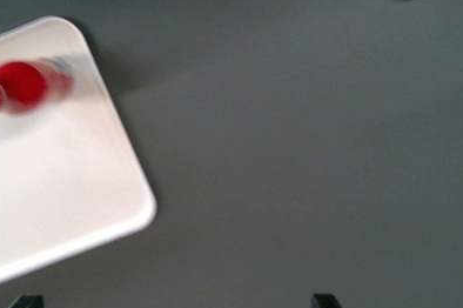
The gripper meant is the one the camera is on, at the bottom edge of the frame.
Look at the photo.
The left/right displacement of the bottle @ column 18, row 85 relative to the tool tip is 14.4 centimeters to the left.
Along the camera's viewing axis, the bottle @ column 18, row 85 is 37.6 centimeters out.
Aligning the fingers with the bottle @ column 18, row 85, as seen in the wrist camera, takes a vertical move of 7.6 centimeters up.
